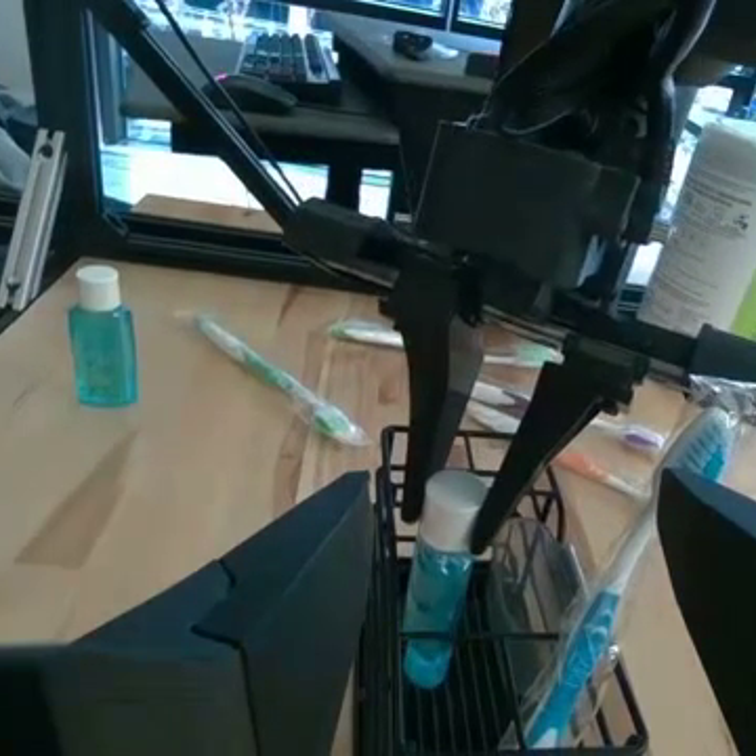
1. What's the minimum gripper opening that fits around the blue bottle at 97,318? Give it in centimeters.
3.5 centimeters
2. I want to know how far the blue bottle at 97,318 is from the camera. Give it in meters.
0.408 meters
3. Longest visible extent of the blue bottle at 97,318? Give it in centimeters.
9.3 centimeters
